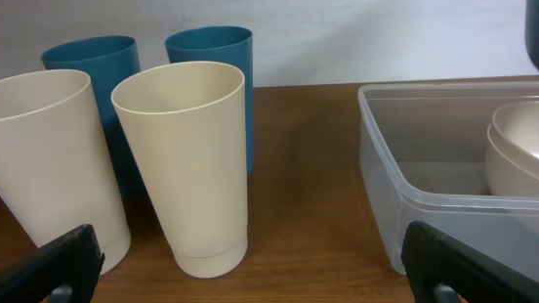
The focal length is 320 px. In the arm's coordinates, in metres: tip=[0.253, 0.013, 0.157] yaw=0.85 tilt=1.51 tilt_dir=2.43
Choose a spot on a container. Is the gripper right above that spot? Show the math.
Container: pixel (426, 120)
Where the gripper would land: below the picture
Offset right in the picture ≈ 0.192 m
Offset up in the picture ≈ 0.255 m
Picture right, in the arm's axes = (cos(yaw), sin(yaw)) = (cos(0.85), sin(0.85)) = (0.660, 0.751)
Picture up, in the arm's axes = (-sin(yaw), cos(yaw)) = (-0.751, 0.660)
Move = offset right · picture right + offset up · picture up = 0.192 · (0.660, 0.751) + 0.255 · (-0.751, 0.660) = (-0.065, 0.312) m
New position = tip + move = (0.253, 0.013) + (-0.065, 0.312) = (0.188, 0.325) m
Distance to move = √((-0.065)² + 0.312²) = 0.319 m
Lined up (within 0.02 m)? 0.319 ≥ 0.02, so no
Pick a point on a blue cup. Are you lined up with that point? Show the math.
Blue cup: pixel (103, 57)
Where the gripper would land: below the picture
Offset right in the picture ≈ -0.137 m
Offset up in the picture ≈ 0.210 m
Picture right, in the arm's axes = (cos(yaw), sin(yaw)) = (cos(0.85), sin(0.85)) = (0.660, 0.751)
Picture up, in the arm's axes = (-sin(yaw), cos(yaw)) = (-0.751, 0.660)
Move = offset right · picture right + offset up · picture up = -0.137 · (0.660, 0.751) + 0.210 · (-0.751, 0.660) = (-0.248, 0.036) m
New position = tip + move = (0.253, 0.013) + (-0.248, 0.036) = (0.005, 0.049) m
Distance to move = √((-0.248)² + 0.036²) = 0.251 m
Lined up (within 0.02 m)? 0.251 ≥ 0.02, so no
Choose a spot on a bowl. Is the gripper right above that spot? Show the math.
Bowl: pixel (528, 136)
Where the gripper would land: below the picture
Offset right in the picture ≈ 0.291 m
Offset up in the picture ≈ 0.226 m
Picture right, in the arm's axes = (cos(yaw), sin(yaw)) = (cos(0.85), sin(0.85)) = (0.660, 0.751)
Picture up, in the arm's axes = (-sin(yaw), cos(yaw)) = (-0.751, 0.660)
Move = offset right · picture right + offset up · picture up = 0.291 · (0.660, 0.751) + 0.226 · (-0.751, 0.660) = (0.022, 0.368) m
New position = tip + move = (0.253, 0.013) + (0.022, 0.368) = (0.275, 0.381) m
Distance to move = √(0.022² + 0.368²) = 0.369 m
Lined up (within 0.02 m)? 0.369 ≥ 0.02, so no
